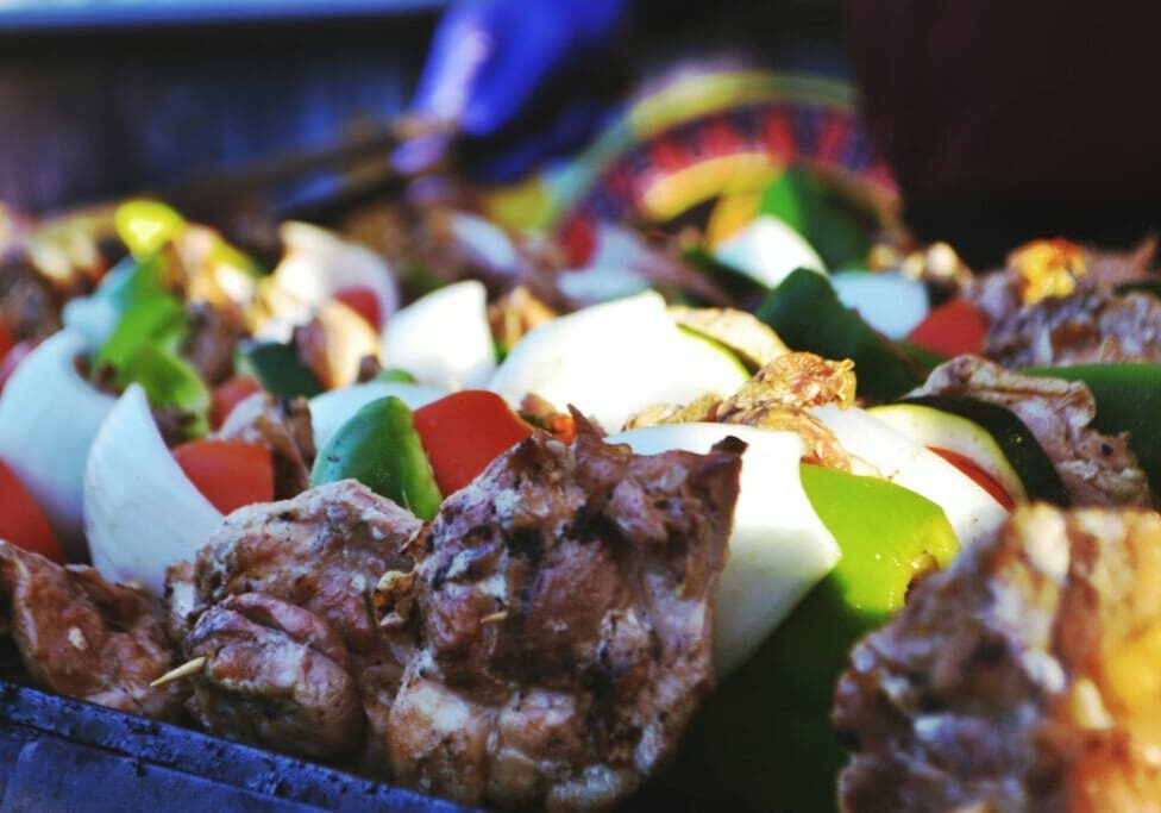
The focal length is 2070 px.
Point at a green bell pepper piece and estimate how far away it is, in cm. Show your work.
Location: (836, 335)
Opposite edges: (774, 288), (912, 388)
Span in the image = √((912 − 774)² + (388 − 288)²) = 170 px
Real span ≈ 4.4 cm
Depth = focal length × real span / span in the image = 2070 × 4.4 / 170 = 53.6 cm
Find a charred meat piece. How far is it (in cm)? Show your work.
Location: (307, 577)
Opposite edges: (219, 730), (364, 489)
Span in the image = √((364 − 219)² + (730 − 489)²) = 281 px
Real span ≈ 5.9 cm
Depth = focal length × real span / span in the image = 2070 × 5.9 / 281 = 43.5 cm
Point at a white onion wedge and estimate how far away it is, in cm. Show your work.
Location: (615, 361)
Opposite edges: (501, 366), (736, 361)
Span in the image = √((736 − 501)² + (366 − 361)²) = 235 px
Real span ≈ 5.9 cm
Depth = focal length × real span / span in the image = 2070 × 5.9 / 235 = 52.0 cm
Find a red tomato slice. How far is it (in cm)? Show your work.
Location: (466, 435)
Opposite edges: (427, 457), (510, 410)
Span in the image = √((510 − 427)² + (457 − 410)²) = 95 px
Real span ≈ 2.2 cm
Depth = focal length × real span / span in the image = 2070 × 2.2 / 95 = 47.9 cm
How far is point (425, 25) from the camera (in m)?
1.531
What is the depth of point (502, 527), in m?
0.400
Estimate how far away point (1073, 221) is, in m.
0.872
